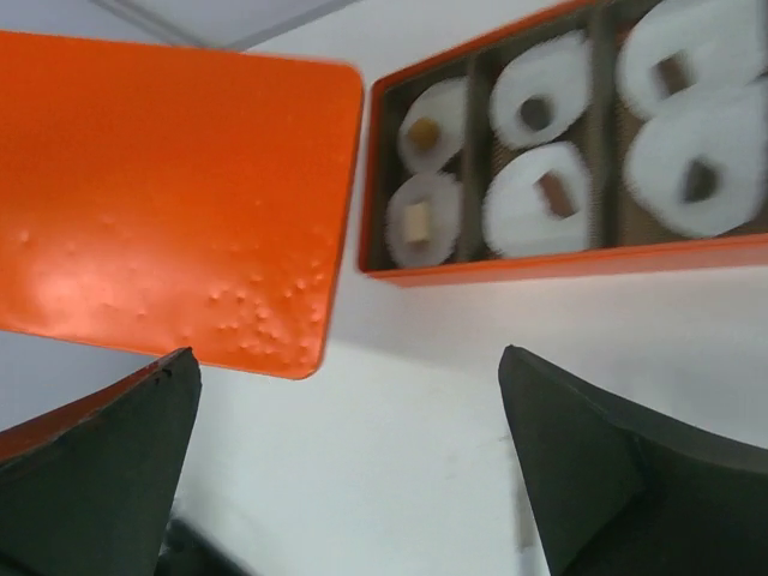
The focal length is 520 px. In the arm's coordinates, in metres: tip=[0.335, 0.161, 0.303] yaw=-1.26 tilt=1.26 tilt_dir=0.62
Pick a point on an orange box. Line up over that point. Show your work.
Orange box: at (760, 246)
Spot straight below the gripper: (648, 396)
Error right in the picture ≈ 0.080 m
Error up in the picture ≈ 0.076 m
Picture right, in the arm's axes = (cos(yaw), sin(yaw)) = (cos(-1.26), sin(-1.26)) = (0.306, -0.952)
Picture up, in the arm's axes = (-sin(yaw), cos(yaw)) = (0.952, 0.306)
Move = error right × picture right + error up × picture up = 0.080 × (0.306, -0.952) + 0.076 × (0.952, 0.306) = (0.097, -0.053) m
Target = tip + move = (0.335, 0.161) + (0.097, -0.053) = (0.432, 0.108) m
Length of the move = √(0.097² + (-0.053)²) = 0.111 m
Already lined up (within 0.02 m)? 0.111 ≥ 0.02, so no
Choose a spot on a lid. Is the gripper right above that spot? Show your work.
Lid: at (133, 168)
Spot straight below the gripper: (648, 396)
Error right in the picture ≈ -0.207 m
Error up in the picture ≈ 0.141 m
Picture right, in the arm's axes = (cos(yaw), sin(yaw)) = (cos(-1.26), sin(-1.26)) = (0.306, -0.952)
Picture up, in the arm's axes = (-sin(yaw), cos(yaw)) = (0.952, 0.306)
Move = error right × picture right + error up × picture up = -0.207 × (0.306, -0.952) + 0.141 × (0.952, 0.306) = (0.071, 0.240) m
Target = tip + move = (0.335, 0.161) + (0.071, 0.240) = (0.406, 0.401) m
Length of the move = √(0.071² + 0.240²) = 0.250 m
Lined up (within 0.02 m)? 0.250 ≥ 0.02, so no
